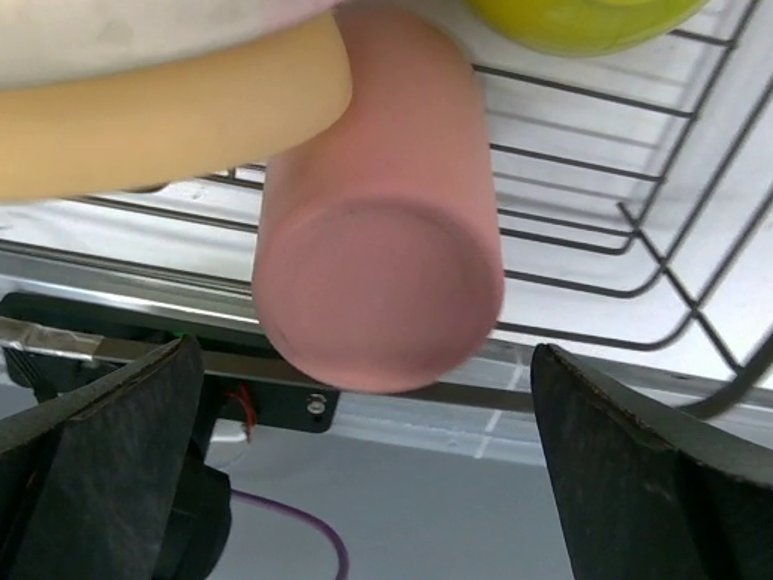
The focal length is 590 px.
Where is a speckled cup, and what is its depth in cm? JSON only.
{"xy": [379, 275], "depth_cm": 13.4}
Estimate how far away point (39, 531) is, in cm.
8.1
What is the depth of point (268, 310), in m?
0.14
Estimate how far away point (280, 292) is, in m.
0.14
